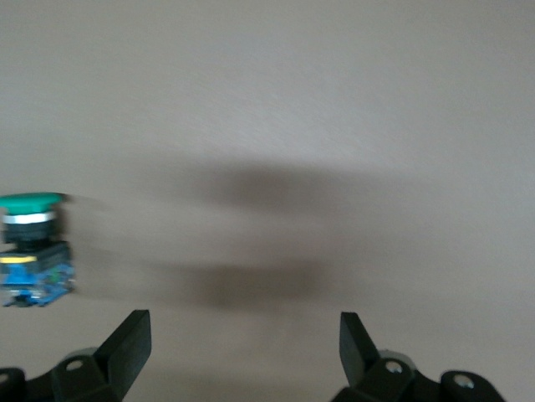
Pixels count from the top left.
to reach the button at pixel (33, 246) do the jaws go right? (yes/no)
No.
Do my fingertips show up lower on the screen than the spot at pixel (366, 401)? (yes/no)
No.
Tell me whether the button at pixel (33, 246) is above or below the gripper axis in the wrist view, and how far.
Up by 2.2 cm.
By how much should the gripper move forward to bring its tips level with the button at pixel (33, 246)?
6.4 cm.
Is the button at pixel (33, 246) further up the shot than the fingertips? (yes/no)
Yes.
